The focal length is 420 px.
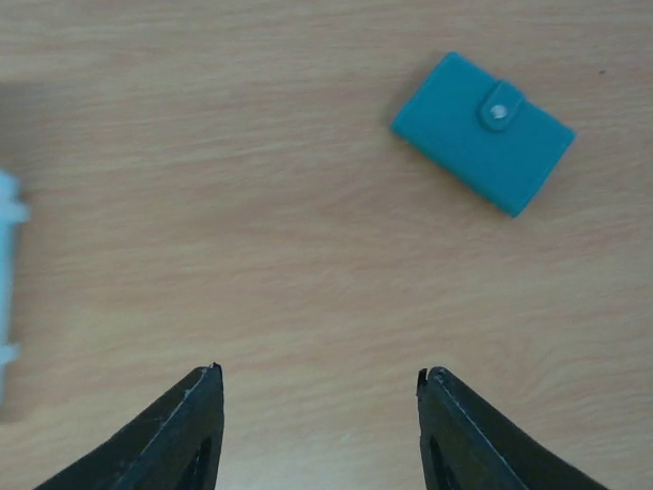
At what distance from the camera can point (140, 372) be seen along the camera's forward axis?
0.259m

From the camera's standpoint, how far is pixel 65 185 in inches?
11.06

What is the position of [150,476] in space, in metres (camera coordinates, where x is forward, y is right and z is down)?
(0.060, -0.026, 0.034)

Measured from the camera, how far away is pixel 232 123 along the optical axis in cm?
29.7

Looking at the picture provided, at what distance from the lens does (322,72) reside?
309 millimetres

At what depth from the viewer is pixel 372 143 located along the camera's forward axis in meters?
0.298

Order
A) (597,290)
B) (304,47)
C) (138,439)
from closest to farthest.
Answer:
(138,439) < (597,290) < (304,47)

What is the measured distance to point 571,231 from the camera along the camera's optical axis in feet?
0.958

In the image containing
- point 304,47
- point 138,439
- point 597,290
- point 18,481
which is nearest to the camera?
point 138,439

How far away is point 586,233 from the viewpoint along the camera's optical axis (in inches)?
11.50

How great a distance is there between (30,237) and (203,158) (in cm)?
12.5

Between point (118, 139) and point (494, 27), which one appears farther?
point (494, 27)

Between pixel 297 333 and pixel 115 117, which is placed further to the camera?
pixel 115 117

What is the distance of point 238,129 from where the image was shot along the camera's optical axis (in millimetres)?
296

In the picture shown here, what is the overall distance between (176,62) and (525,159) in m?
0.256

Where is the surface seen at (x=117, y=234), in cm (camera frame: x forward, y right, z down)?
(27.6, -14.0, -0.7)

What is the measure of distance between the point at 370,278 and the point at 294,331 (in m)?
0.060

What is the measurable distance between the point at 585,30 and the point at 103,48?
36.9 cm

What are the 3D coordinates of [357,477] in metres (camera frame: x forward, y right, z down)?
(0.253, 0.019, 0.140)

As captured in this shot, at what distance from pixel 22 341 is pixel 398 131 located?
0.278 metres

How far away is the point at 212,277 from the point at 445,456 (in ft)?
0.711

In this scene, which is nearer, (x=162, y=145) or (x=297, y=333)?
(x=297, y=333)

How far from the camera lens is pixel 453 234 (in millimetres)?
287
